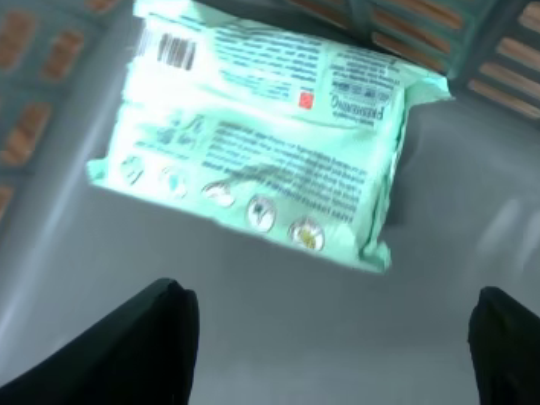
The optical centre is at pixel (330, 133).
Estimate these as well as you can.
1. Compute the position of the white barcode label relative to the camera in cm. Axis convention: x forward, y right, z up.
(19.3, -6.4, 3.4)
